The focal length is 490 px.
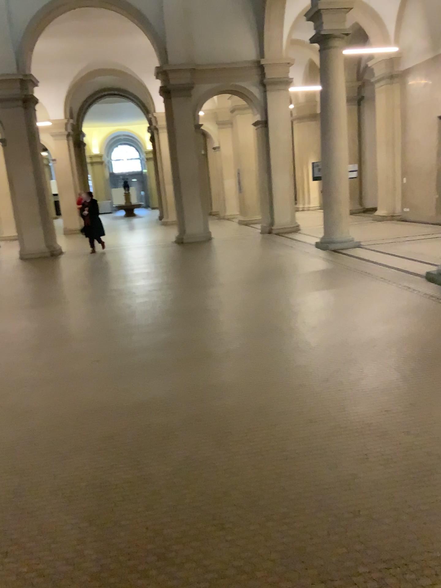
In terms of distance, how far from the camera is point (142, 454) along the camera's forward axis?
2.92m

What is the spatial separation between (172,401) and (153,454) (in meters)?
0.73

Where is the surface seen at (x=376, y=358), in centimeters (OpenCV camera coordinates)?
(133, 60, 413)

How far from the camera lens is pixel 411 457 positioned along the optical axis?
8.79 ft

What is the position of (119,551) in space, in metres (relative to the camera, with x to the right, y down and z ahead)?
(-0.44, 1.16, 2.15)

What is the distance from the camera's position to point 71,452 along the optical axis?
119 inches

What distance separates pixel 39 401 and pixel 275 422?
6.16 feet

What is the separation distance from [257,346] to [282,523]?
2.46 meters

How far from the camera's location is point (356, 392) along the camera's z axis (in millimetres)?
3527

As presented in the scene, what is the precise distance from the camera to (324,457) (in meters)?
2.74

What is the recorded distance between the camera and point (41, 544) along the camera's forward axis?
7.36 feet

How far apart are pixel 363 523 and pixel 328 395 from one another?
1.37 metres

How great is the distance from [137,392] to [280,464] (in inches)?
59.0

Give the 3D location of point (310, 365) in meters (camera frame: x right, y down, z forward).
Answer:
(0.76, 0.65, 4.11)

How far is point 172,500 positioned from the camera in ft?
8.09

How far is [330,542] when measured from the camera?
2.10 m

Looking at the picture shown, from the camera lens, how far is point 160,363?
4410 millimetres
